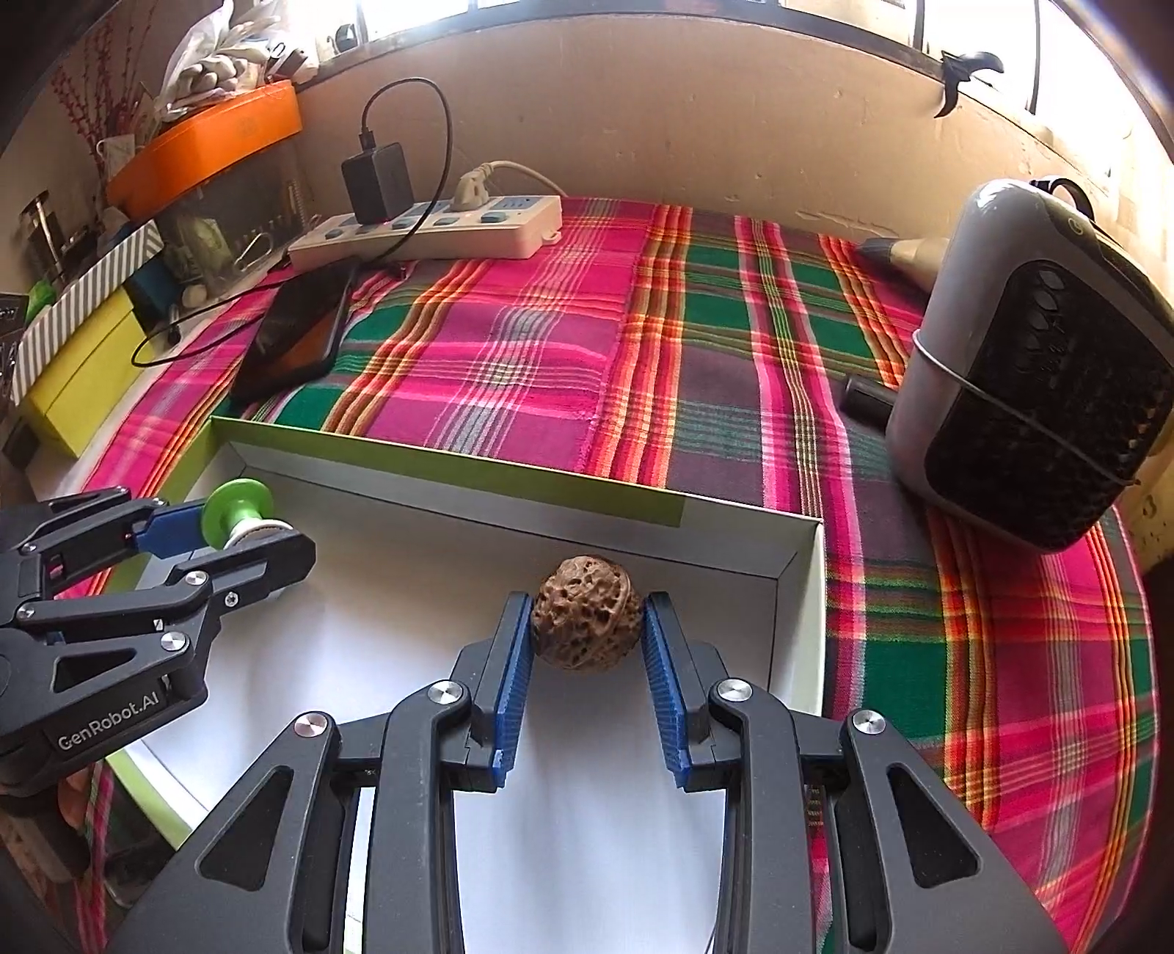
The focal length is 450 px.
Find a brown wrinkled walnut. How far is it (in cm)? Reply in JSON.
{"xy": [585, 621], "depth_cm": 10.4}
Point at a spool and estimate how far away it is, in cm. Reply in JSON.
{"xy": [238, 511], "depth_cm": 13.0}
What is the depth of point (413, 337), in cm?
22.5
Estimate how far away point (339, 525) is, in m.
0.154
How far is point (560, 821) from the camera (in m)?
0.097
